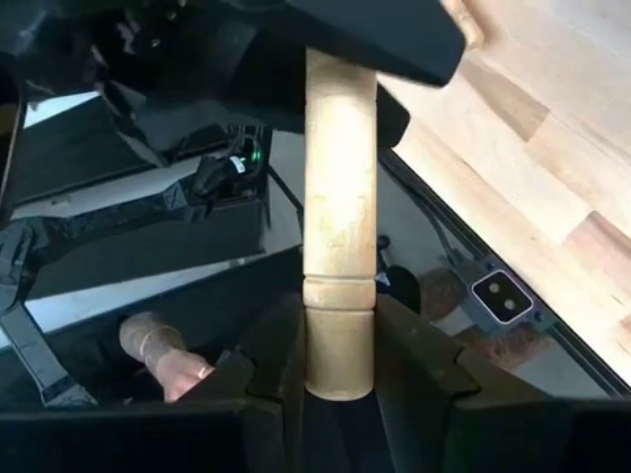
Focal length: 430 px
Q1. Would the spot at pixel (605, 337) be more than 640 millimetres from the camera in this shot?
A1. no

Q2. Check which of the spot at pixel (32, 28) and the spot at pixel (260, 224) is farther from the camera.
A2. spot at pixel (260, 224)

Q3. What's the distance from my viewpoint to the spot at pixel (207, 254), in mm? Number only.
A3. 2933

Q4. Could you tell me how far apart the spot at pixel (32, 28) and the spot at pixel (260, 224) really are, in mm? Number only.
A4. 2965

